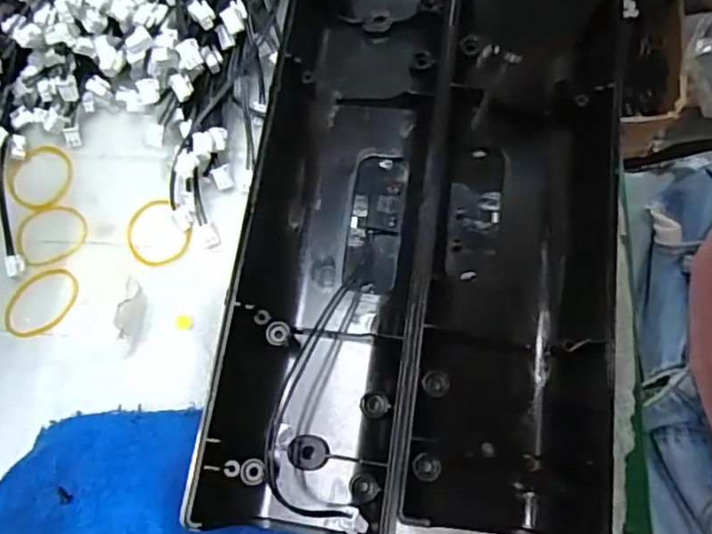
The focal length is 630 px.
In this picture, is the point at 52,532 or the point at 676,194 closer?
the point at 52,532

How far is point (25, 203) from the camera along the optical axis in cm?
28.2

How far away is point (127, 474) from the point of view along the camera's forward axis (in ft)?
0.783

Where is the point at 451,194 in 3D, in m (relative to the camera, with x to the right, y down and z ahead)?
(0.041, -0.031, 0.268)

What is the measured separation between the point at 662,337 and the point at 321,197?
0.248 meters

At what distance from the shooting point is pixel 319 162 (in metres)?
0.277

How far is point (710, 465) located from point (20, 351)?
0.365 metres

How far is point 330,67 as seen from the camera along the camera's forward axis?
0.925 feet

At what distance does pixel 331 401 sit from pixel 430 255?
72mm

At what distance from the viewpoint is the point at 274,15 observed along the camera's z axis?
279 mm

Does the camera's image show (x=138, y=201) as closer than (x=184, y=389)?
No

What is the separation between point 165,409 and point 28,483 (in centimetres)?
5.3

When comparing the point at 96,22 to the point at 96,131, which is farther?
the point at 96,131

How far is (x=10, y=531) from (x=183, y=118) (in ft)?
0.575

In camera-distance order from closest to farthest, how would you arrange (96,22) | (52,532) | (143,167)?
1. (52,532)
2. (96,22)
3. (143,167)

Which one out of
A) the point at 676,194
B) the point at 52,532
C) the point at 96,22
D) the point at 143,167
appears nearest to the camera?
the point at 52,532

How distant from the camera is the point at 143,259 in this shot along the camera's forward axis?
27.3 centimetres

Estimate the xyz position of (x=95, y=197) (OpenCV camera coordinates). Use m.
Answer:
(-0.119, -0.032, 0.285)

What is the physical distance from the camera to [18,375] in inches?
10.15

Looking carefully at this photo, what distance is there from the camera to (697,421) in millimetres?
362

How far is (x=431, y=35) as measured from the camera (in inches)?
10.88

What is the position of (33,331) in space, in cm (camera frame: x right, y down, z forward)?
(-13.6, 2.7, 26.4)

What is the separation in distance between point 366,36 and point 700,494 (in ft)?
1.041
